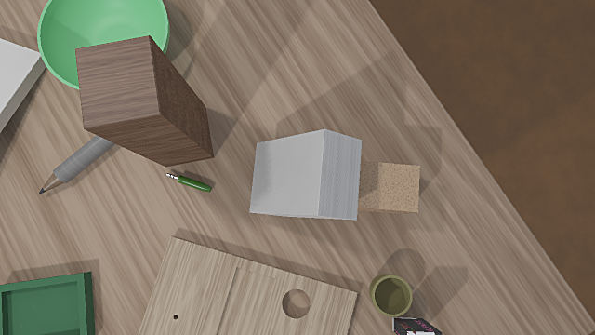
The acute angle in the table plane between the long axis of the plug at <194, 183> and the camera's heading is 67°.
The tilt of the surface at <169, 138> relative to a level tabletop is 90°.
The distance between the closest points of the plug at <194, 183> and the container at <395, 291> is 7.4 inches.
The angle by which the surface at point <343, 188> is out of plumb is 51°.
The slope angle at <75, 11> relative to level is 53°.
